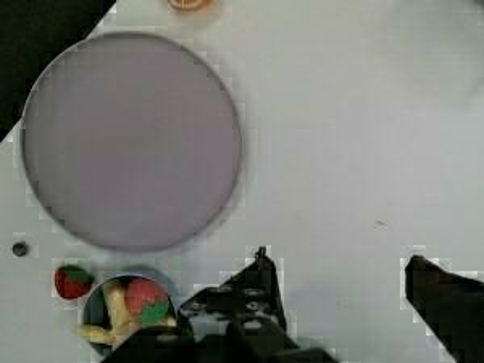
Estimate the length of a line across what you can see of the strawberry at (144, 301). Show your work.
Real size ≈ 3.6 cm
Opposite edges: (132, 314), (159, 287)
Apparent size = √((159 - 132)² + (314 - 287)²) = 38 px
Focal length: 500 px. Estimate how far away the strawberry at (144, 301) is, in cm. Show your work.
Distance from the camera = focal length × real size / apparent size = 500 × 3.6 / 38 = 47.4 cm
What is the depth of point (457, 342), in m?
0.14
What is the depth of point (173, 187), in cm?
49.8
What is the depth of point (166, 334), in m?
0.10
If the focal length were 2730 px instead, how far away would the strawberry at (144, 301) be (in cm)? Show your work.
Distance from the camera = focal length × real size / apparent size = 2730 × 3.6 / 38 = 258.6 cm
